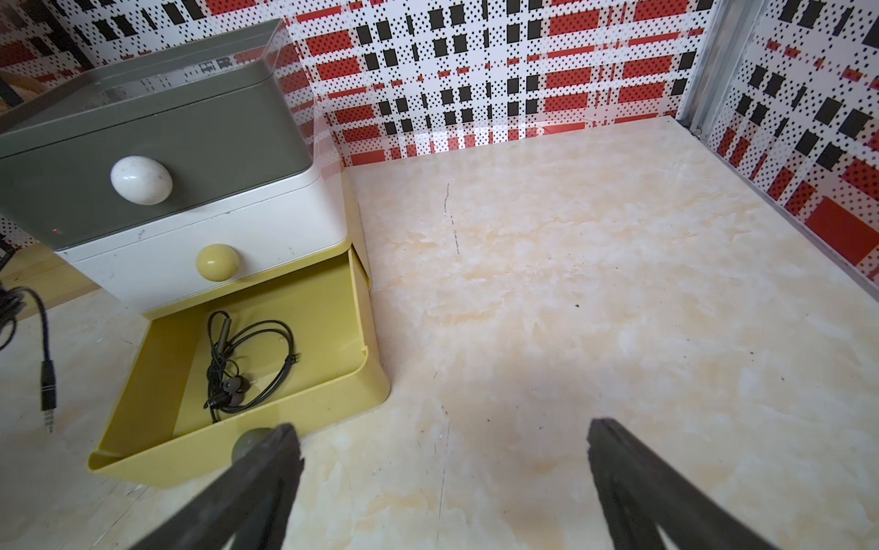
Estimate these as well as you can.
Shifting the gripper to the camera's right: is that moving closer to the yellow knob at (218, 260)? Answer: no
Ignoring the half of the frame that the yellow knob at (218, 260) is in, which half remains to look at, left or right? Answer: right
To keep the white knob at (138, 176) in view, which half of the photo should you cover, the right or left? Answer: right
